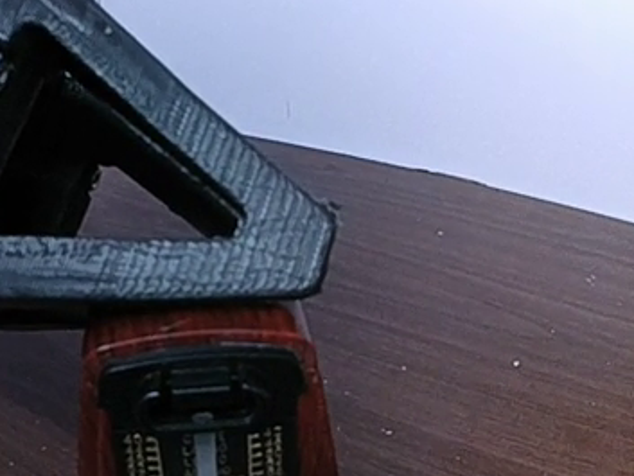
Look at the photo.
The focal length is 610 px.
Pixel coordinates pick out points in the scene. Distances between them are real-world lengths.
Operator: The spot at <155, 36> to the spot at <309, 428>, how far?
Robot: 30.0 in.
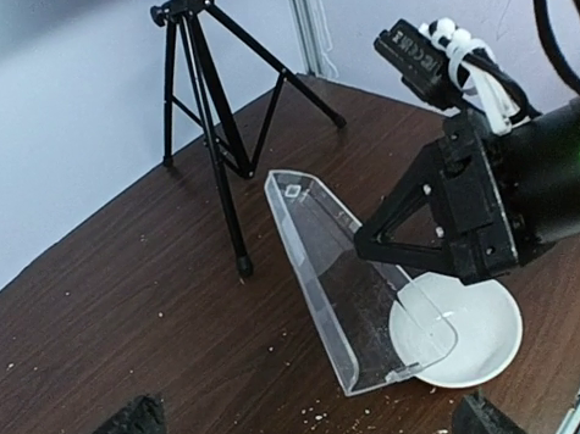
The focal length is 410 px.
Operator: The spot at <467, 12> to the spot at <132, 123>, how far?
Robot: 22.5 in.
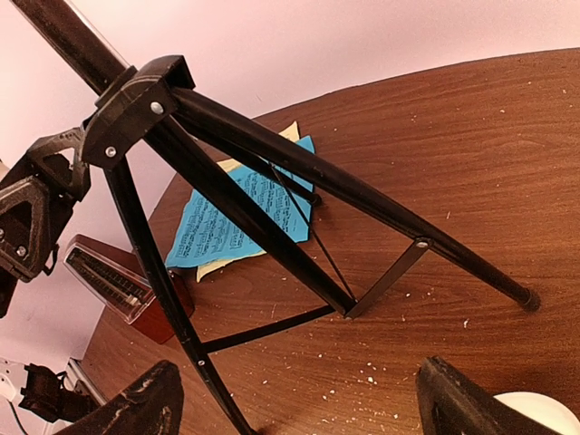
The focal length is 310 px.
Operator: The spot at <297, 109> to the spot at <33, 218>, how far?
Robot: 22.8 in.
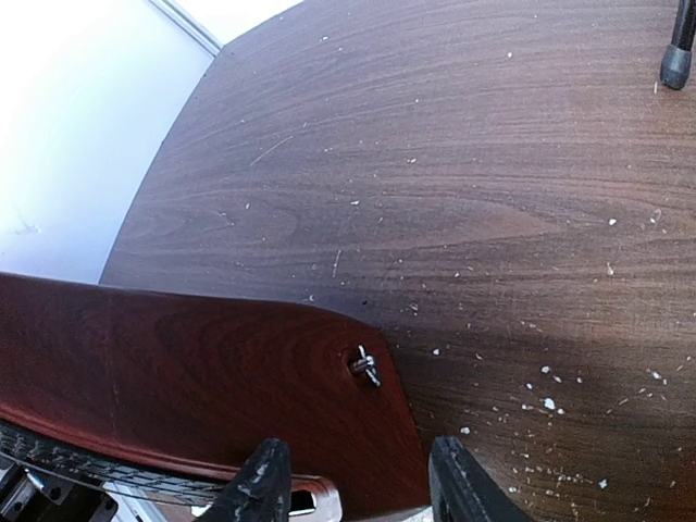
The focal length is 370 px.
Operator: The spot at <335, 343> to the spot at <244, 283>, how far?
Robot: 5.8 in.
